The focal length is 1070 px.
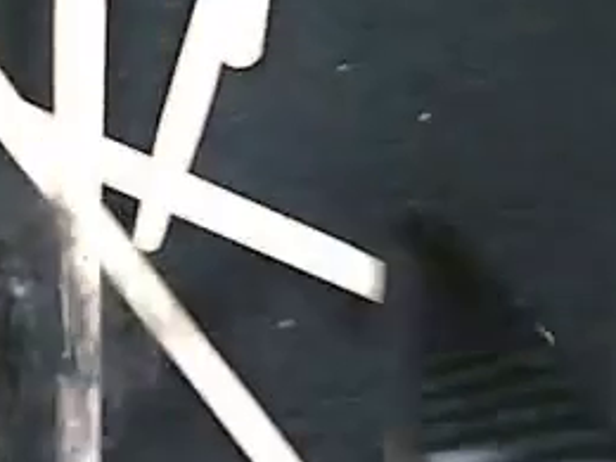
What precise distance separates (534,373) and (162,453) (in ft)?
0.283

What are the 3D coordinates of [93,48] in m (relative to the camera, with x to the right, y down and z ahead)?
(-0.029, -0.025, 0.144)

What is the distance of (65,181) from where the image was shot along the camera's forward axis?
5.93 inches

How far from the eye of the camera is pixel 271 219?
0.162 metres

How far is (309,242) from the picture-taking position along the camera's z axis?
0.166 meters

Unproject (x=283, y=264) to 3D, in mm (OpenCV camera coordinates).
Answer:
(-4, 5, 167)

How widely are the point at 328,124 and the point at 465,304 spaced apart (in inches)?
1.96

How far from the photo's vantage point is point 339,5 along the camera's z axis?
150 mm

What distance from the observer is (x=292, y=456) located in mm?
183

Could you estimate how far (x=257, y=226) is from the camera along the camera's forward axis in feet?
0.532

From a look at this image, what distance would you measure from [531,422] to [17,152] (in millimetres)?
81

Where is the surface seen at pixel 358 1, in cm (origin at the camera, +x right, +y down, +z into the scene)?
(0.7, -3.2, 15.1)

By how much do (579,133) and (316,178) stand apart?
0.040m

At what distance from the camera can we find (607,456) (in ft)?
0.318

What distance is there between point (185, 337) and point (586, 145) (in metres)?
0.067

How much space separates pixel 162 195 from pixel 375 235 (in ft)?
0.111

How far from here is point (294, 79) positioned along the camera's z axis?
0.504ft

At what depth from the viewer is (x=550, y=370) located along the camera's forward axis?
10.7 cm
